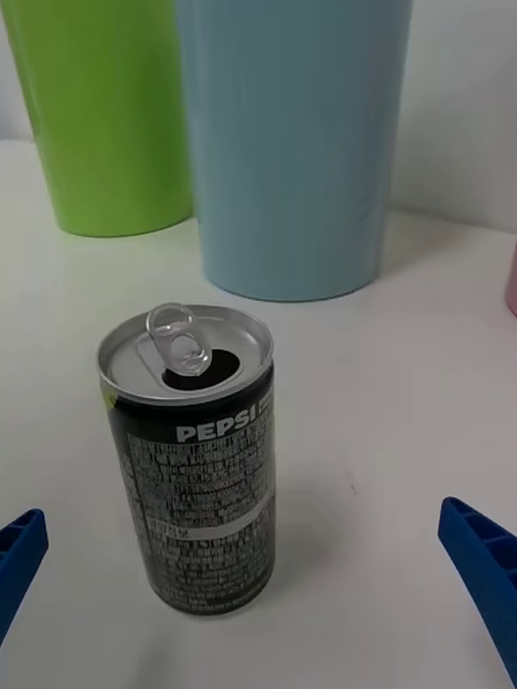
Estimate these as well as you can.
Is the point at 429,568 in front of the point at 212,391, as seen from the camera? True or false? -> false
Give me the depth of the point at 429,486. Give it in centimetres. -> Measured from the camera, the point at 429,486 is 24.4 cm away.
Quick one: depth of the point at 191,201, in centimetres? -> The point at 191,201 appears at a camera distance of 56.7 cm.
